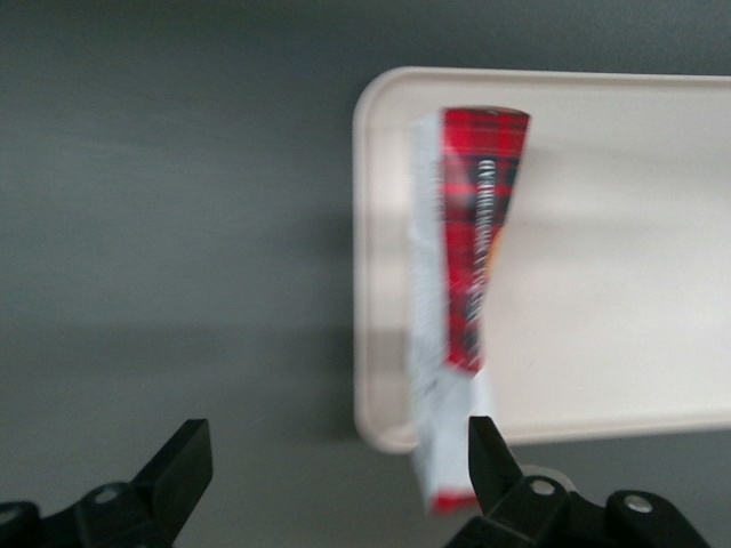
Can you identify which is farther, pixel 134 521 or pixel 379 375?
pixel 379 375

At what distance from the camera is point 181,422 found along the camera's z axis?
316mm

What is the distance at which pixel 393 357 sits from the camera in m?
0.315

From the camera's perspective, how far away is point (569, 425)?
1.151 ft

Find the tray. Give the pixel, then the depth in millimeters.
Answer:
(617,252), 318 millimeters

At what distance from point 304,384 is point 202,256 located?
0.373ft

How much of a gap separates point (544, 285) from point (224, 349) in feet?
0.757

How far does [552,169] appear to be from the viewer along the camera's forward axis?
298 millimetres

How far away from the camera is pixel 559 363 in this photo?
1.100 ft

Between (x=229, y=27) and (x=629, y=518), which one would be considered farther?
(x=229, y=27)

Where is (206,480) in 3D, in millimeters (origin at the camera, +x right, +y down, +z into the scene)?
(-53, 66, 145)

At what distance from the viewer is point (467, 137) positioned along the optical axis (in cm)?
16.9

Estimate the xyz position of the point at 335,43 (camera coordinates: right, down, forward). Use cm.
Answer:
(-2.0, -14.2, 26.5)

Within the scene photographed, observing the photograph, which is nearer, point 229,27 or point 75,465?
point 229,27

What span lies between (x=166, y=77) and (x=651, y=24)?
0.304 metres

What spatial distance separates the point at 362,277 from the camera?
11.73 inches

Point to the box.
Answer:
(467, 274)

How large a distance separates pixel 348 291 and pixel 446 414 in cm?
11.0

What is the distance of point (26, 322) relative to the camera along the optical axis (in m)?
0.287
